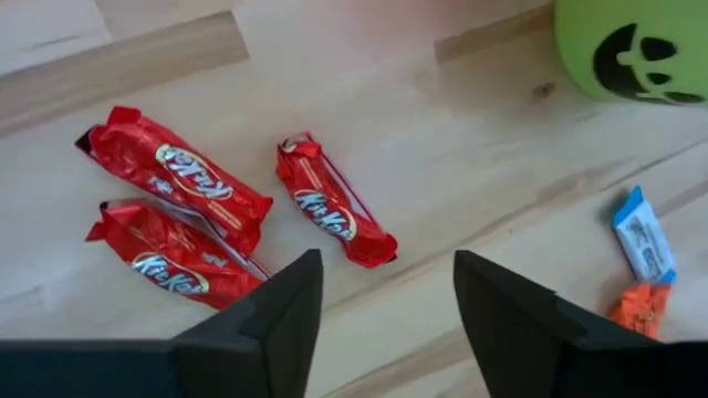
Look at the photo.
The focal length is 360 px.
Would the green cup be too far away for the gripper fingertips to reach if they can move at most 7 cm in a straight line?
A. No
B. Yes
B. Yes
If the green cup stays put, which way does the red candy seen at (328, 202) go to reach it, right or left?
A. left
B. right
B. right
After a forward step of 13 cm, would the gripper's fingertips sit beyond the red candy?
A. No
B. Yes
B. Yes
The direction from the green cup to the red candy in the image: down or up?
A. down
B. up
A. down
